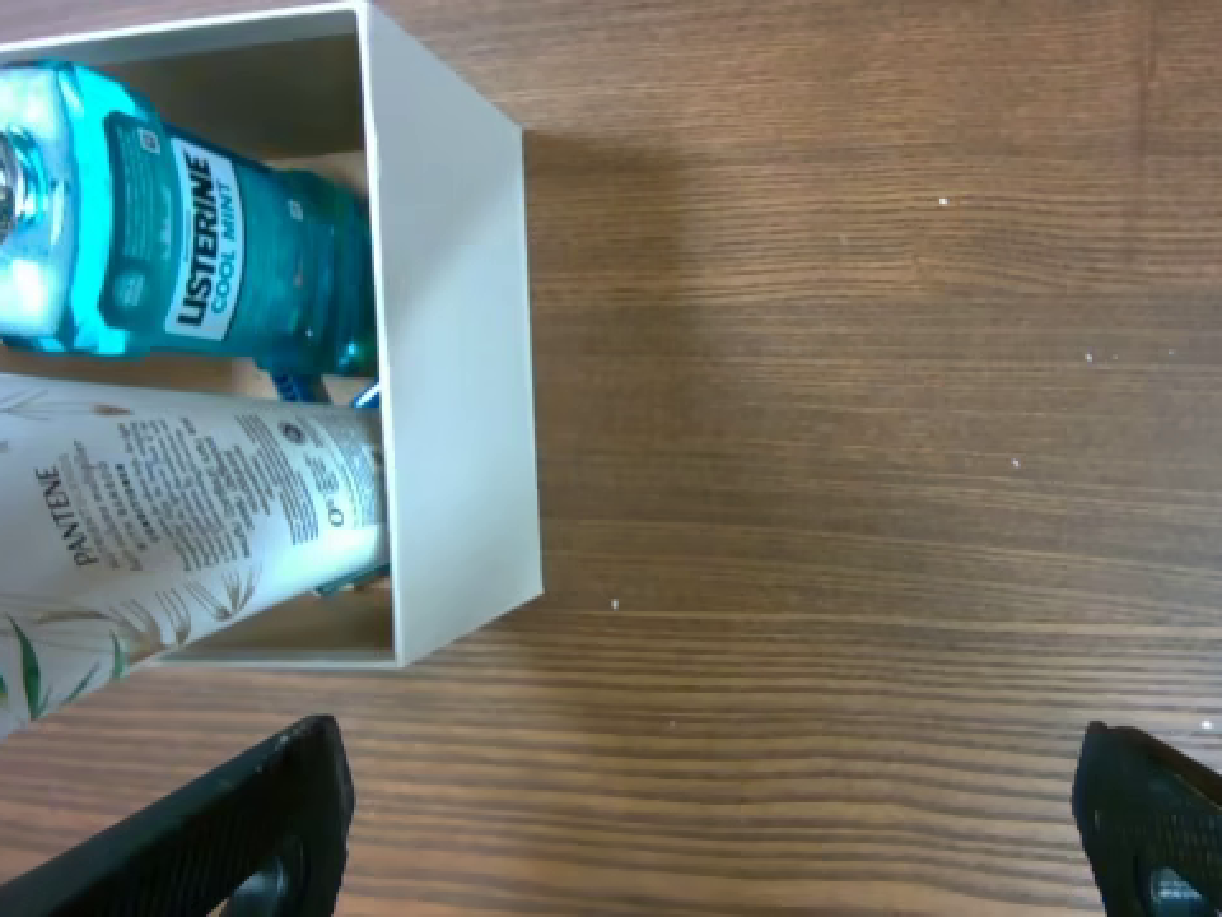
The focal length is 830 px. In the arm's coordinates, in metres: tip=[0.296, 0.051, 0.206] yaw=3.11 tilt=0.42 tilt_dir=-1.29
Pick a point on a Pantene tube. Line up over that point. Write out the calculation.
Pantene tube: at (143, 510)
Going straight down, the gripper lands at: (812, 532)
Offset right in the image ~ -0.135 m
Offset up in the image ~ 0.020 m
Image right, in the arm's axes = (cos(yaw), sin(yaw)) = (cos(3.11), sin(3.11)) = (-1.000, 0.032)
Image up, in the arm's axes = (-sin(yaw), cos(yaw)) = (-0.032, -1.000)
Move = offset right * image right + offset up * image up = -0.135 * (-1.000, 0.032) + 0.020 * (-0.032, -1.000) = (0.134, -0.024) m
Goal = tip + move = (0.296, 0.051) + (0.134, -0.024) = (0.430, 0.027) m
Length of the move = sqrt(0.134**2 + (-0.024)**2) = 0.136 m
Already lined up (within 0.02 m)? 0.136 >= 0.02, so no
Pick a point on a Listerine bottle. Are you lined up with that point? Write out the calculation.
Listerine bottle: at (126, 243)
Going straight down, the gripper lands at: (812, 532)
Offset right in the image ~ -0.178 m
Offset up in the image ~ 0.086 m
Image right, in the arm's axes = (cos(yaw), sin(yaw)) = (cos(3.11), sin(3.11)) = (-1.000, 0.032)
Image up, in the arm's axes = (-sin(yaw), cos(yaw)) = (-0.032, -1.000)
Move = offset right * image right + offset up * image up = -0.178 * (-1.000, 0.032) + 0.086 * (-0.032, -1.000) = (0.175, -0.092) m
Goal = tip + move = (0.296, 0.051) + (0.175, -0.092) = (0.471, -0.041) m
Length of the move = sqrt(0.175**2 + (-0.092)**2) = 0.198 m
Lined up (within 0.02 m)? 0.198 >= 0.02, so no
